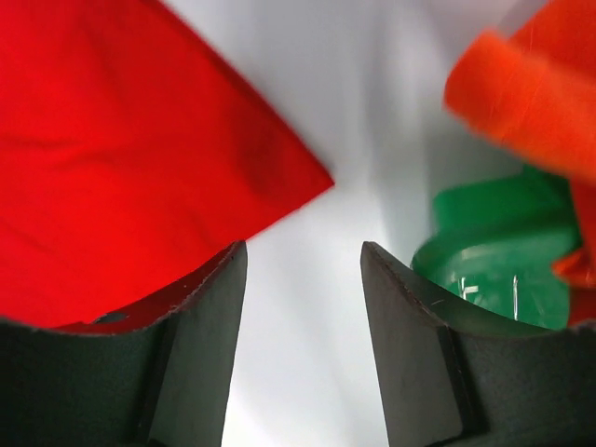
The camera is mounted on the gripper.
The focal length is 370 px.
(1) What's the range from the camera to the surface at (46, 116)?
Solution: Roughly 171 millimetres.
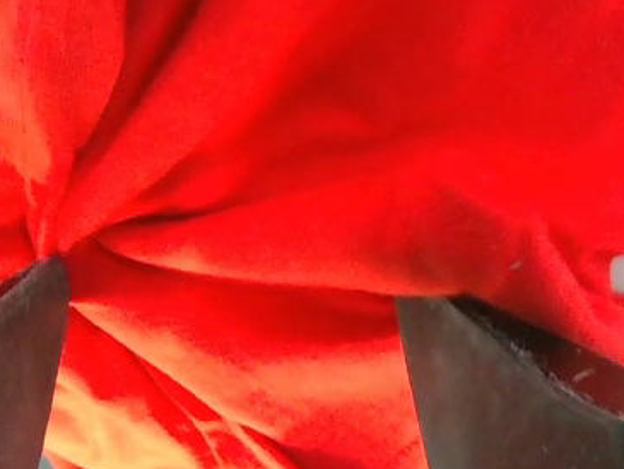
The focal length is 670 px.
(2) What's the range from the camera to the surface at (306, 233)?
Solution: Roughly 129 millimetres.
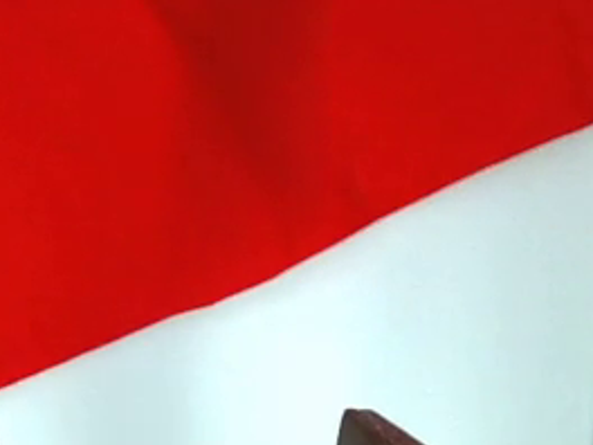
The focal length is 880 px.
(3) What's the range from the camera to the surface at (432, 192)?
Solution: Roughly 283 millimetres.
